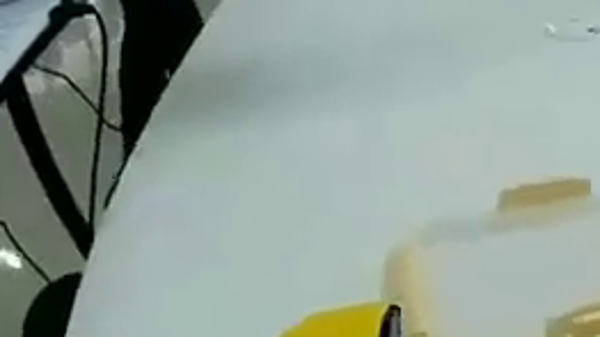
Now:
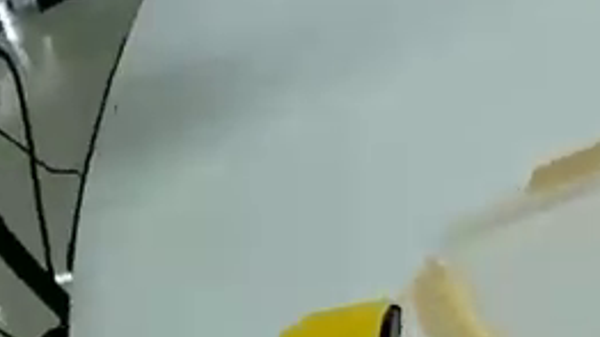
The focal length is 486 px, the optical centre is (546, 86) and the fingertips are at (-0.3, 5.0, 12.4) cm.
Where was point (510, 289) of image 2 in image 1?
[459, 285]
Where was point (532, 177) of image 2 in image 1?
[499, 199]
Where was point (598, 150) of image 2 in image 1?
[560, 186]
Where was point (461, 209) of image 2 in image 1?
[438, 216]
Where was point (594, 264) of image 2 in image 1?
[536, 280]
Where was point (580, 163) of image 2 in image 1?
[544, 192]
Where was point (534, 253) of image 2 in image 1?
[488, 261]
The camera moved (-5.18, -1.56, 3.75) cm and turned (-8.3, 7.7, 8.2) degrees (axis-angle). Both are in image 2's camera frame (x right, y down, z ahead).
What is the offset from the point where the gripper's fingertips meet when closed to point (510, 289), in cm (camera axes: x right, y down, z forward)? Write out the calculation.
Same point in image 1: (459, 285)
Lens distortion: large, but it has little effect on this depth
Corrected for the turn = (459, 285) rotated by (8.3, -7.7, -8.2) degrees = (420, 226)
Parallax in x = 420 - 510 = -90 px
Pixels from centre = 420 - 546 = -126 px
Depth = (focal length · move right - pixels from centre · move ahead) / parallax = (486 · (-5.18) - (-126) · 3.75) / (-90) = (-2517.48 - (-472.5)) / (-90) = -2044.98 / (-90) = 22.7 cm
Right of the camera ≈ -1.8 cm
Down from the camera ≈ 10.1 cm
Offset = (right, down, depth) - fingertips = (-1.8, 10.1, 22.7) - (-0.3, 5.0, 12.4) = (-1.5, 5.1, 10.3) cm
Between the fingers? no
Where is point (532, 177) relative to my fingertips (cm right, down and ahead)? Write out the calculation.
Same point in image 1: (499, 199)
Lens distortion: small
Corrected for the turn = (499, 199) rotated by (8.3, -7.7, -8.2) degrees = (446, 139)
Parallax in x = 446 - 532 = -86 px
Pixels from centre = 446 - 546 = -100 px
Depth = (focal length · move right - pixels from centre · move ahead) / parallax = (486 · (-5.18) - (-100) · 3.75) / (-86) = (-2517.48 - (-375)) / (-86) = -2142.48 / (-86) = 24.9 cm
Right of the camera = (x - centre x) · depth / focal length = (532 - 546) · 24.9 / 486 = -0.7 cm
Down from the camera = (y - centre y) · depth / focal length = (177 - 86) · 24.9 / 486 = 4.7 cm
Offset = (right, down, depth) - fingertips = (-0.7, 4.7, 24.9) - (-0.3, 5.0, 12.4) = (-0.4, -0.3, 12.5) cm
Between the fingers? no
